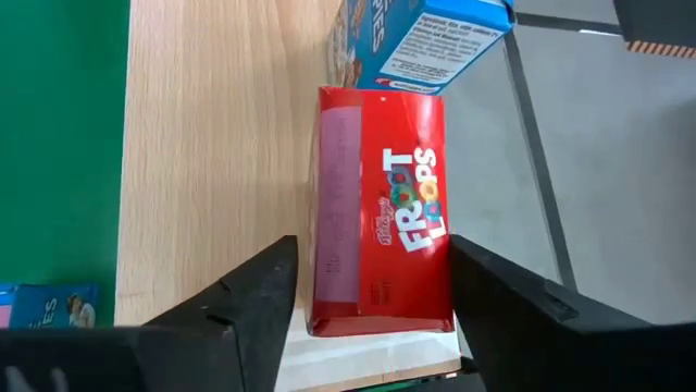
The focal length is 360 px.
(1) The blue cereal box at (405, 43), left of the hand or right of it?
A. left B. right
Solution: B
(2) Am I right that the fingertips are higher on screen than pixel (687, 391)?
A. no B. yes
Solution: B
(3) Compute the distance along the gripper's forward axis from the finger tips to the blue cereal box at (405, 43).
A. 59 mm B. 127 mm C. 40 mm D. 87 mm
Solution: A
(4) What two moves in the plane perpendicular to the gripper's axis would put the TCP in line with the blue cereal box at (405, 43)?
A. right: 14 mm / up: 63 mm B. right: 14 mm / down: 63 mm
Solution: A
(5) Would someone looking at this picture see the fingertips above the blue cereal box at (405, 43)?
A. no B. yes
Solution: A
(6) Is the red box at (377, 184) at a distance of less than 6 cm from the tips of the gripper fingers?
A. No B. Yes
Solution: B
